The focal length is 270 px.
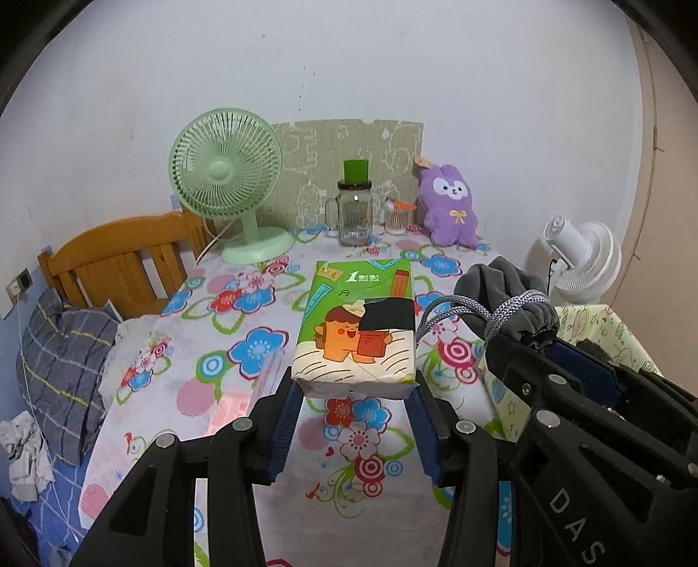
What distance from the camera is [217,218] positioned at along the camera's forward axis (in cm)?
44.4

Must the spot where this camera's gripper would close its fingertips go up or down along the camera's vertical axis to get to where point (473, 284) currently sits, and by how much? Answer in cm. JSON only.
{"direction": "up", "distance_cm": 4.5}

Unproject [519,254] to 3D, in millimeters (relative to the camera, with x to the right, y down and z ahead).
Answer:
(573, -172, 781)

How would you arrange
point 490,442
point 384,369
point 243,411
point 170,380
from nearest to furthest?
point 490,442, point 384,369, point 243,411, point 170,380

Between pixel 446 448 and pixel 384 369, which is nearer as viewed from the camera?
pixel 446 448

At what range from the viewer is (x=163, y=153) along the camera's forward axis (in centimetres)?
49.5

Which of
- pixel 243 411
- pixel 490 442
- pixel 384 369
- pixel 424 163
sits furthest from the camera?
pixel 424 163

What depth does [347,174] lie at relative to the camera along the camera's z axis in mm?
498

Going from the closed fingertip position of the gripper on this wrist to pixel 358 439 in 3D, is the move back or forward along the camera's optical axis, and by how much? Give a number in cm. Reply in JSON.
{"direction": "forward", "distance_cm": 10.6}

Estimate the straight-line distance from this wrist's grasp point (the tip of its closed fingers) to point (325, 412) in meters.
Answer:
0.155

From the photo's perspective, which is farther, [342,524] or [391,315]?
[342,524]

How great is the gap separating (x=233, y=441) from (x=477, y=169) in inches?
30.79

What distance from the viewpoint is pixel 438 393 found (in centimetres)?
27.6

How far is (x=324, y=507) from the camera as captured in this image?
7.14 inches

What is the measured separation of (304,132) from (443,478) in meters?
0.676

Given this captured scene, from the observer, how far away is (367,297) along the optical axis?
12.2cm

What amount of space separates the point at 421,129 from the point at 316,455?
2.276ft

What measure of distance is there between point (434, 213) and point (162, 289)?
0.837 m

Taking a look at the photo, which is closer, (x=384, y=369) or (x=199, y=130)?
(x=384, y=369)

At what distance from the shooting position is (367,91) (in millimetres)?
486

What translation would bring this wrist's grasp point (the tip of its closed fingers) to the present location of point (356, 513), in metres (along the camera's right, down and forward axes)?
(0.004, 0.141, 0.046)

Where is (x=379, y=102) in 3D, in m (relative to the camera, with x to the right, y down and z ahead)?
(0.065, -0.481, 0.505)

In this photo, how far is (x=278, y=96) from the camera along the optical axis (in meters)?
0.471

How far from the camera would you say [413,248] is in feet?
1.859

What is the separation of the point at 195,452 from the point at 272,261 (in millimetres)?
497

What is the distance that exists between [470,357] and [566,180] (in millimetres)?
813

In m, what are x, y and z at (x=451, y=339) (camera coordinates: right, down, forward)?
(0.135, 0.046, 0.343)
